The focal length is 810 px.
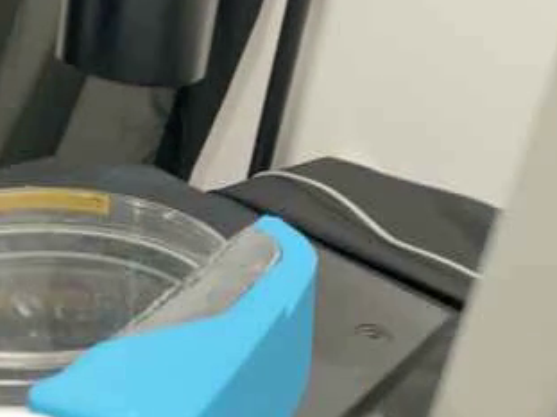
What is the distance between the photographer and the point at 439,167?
102.6 centimetres

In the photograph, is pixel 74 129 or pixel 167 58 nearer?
pixel 167 58

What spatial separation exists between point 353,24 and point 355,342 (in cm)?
82.5

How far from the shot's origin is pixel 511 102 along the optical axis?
0.961m

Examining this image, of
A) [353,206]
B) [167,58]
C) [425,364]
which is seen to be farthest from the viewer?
[353,206]

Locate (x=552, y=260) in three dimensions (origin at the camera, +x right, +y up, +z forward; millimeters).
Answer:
(57, -11, 169)

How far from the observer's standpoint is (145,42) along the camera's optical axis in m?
0.208

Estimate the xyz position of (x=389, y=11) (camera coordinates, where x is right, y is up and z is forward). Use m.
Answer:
(0.142, 0.252, 1.022)

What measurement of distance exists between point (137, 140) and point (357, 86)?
1.034 ft

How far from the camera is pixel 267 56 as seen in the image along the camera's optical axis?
42.31 inches

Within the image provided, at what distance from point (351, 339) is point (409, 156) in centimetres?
78.2

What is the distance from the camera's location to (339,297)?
0.307m

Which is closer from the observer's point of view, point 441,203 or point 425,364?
point 425,364

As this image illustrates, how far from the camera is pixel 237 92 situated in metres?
1.114

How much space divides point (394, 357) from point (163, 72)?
13.0 centimetres

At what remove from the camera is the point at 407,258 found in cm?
76.2

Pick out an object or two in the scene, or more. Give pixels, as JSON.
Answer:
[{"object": "round clear petri dish", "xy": [17, 308]}]

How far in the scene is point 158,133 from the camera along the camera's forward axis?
115.6 centimetres
